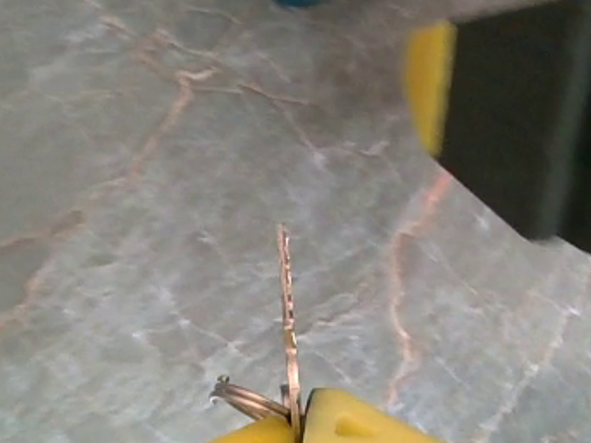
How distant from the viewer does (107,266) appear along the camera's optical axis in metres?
0.192

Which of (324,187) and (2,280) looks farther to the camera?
(324,187)

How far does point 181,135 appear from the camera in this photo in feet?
0.688

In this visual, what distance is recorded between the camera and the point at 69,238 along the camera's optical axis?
18.8cm

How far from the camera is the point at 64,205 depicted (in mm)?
189

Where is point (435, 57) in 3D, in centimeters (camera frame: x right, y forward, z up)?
(3.5, 17.0, 4.2)

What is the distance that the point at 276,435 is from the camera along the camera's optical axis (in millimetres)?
83

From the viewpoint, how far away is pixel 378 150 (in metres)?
0.249

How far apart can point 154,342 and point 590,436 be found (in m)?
0.193

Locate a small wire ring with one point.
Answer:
(243, 397)

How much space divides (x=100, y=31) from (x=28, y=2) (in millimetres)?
22

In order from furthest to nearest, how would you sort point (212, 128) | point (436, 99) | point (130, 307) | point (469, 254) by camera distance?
point (469, 254)
point (212, 128)
point (130, 307)
point (436, 99)

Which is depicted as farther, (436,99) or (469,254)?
(469,254)

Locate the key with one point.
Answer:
[288, 302]

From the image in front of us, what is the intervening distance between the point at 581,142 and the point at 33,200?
0.140 metres

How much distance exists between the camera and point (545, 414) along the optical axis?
0.273 meters

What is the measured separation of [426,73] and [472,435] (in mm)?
143

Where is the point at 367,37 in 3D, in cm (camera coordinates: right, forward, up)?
(2.7, 25.5, 7.0)

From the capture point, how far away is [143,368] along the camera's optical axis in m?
0.194
